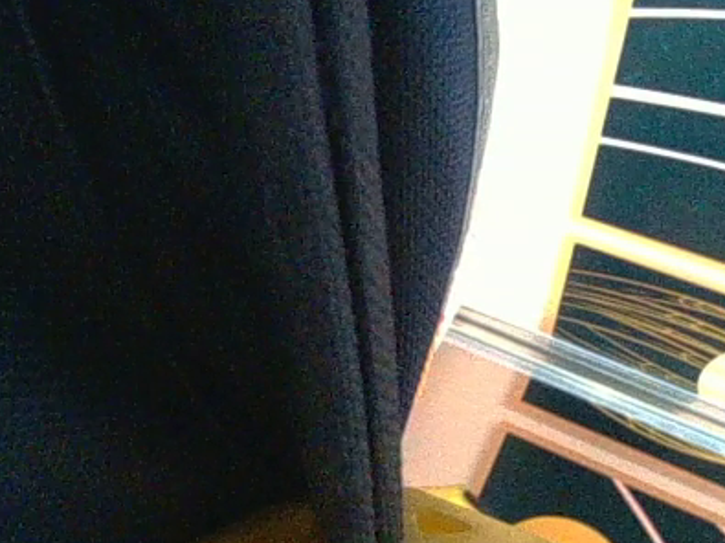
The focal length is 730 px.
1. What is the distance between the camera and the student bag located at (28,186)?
approx. 8.6 centimetres
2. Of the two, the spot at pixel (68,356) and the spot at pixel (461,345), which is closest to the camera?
the spot at pixel (68,356)
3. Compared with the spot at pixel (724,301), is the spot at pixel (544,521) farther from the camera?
yes
